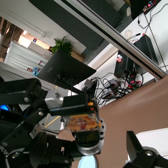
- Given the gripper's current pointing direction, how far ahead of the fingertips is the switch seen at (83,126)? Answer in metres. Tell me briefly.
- The axial distance from the jaws to the switch seen at (83,126) is 0.056 m.
